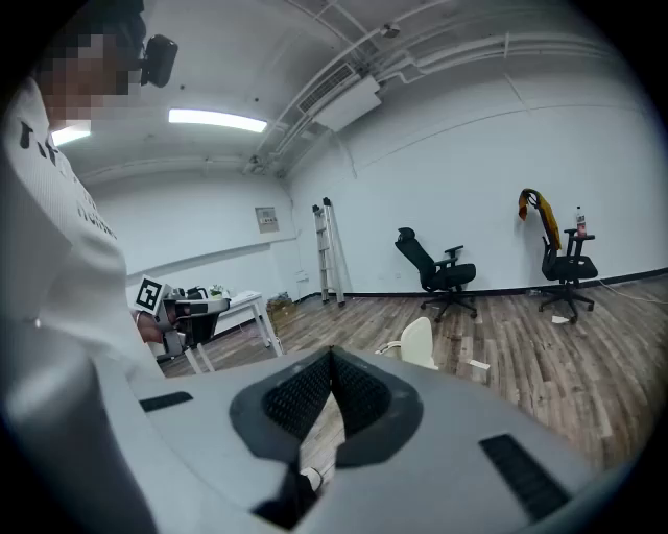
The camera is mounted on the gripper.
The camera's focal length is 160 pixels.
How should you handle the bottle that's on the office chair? Grip it gently around its body and keep it upright as you lift it, so that it doesn't tip over or get crushed.
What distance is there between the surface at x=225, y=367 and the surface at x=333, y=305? Estimated: 6.4 feet.
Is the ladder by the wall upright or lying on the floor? Upright, leaning against the wall
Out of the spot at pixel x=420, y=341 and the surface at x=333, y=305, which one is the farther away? It would be the surface at x=333, y=305.
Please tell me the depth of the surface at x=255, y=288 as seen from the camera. 9.6 feet or so.
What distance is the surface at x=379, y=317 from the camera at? About 6.4 feet.
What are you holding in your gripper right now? Your gripper isn't holding anything.
